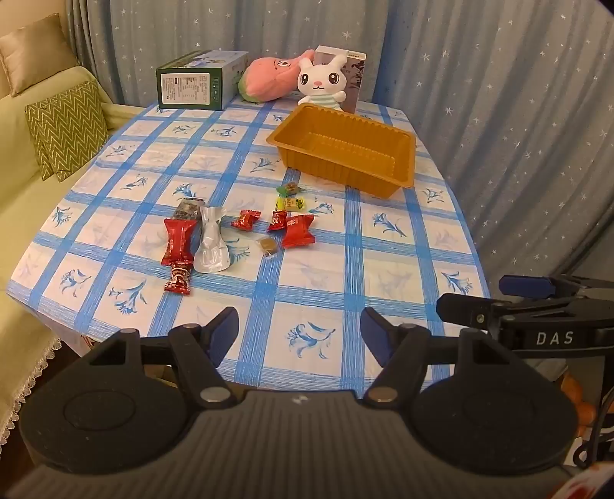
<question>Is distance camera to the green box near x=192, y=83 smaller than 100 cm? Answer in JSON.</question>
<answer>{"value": true}</answer>
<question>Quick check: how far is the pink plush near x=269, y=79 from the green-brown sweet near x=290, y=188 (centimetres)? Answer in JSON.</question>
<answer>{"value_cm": 40.5}</answer>
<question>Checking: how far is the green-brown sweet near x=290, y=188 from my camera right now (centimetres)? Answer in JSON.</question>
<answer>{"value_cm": 49.1}</answer>
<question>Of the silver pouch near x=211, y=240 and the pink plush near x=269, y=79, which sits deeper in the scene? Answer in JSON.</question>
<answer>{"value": "pink plush"}</answer>
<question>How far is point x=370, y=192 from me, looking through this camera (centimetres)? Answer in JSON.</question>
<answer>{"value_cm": 52.3}</answer>
